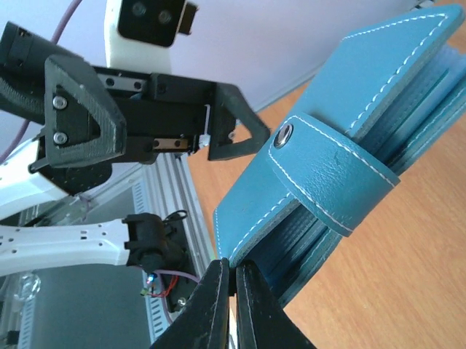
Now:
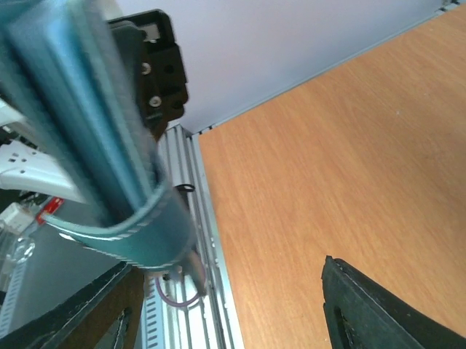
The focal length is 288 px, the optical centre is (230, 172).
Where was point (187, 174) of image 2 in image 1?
[180, 200]
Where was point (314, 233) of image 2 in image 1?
hidden
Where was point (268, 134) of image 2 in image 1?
hidden
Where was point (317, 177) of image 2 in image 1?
hidden
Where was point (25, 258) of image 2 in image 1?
[33, 295]
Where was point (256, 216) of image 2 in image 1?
hidden
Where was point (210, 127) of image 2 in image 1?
hidden
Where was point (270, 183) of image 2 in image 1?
hidden
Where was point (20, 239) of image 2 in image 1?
[24, 277]
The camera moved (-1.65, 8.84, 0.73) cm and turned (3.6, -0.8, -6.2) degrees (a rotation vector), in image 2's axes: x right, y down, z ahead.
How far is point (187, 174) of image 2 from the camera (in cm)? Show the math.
In image 1: (180, 200)
Lens distortion: small
Corrected for the turn = (180, 200) rotated by (-3.6, 0.8, 6.2) degrees = (180, 213)
Disparity in y = 213 - 174 = 39 px
Pixels from centre = 213 - 172 = 41 px
Depth = (focal length * move down - pixels from centre * move ahead) / disparity = (288 * 8.84 - 41 * 0.73) / 39 = (2545.92 - 29.93) / 39 = 2515.99 / 39 = 64.5 cm
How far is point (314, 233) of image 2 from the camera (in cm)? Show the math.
In image 1: hidden, so can't triangulate
Depth by eye ~ 45.9 cm
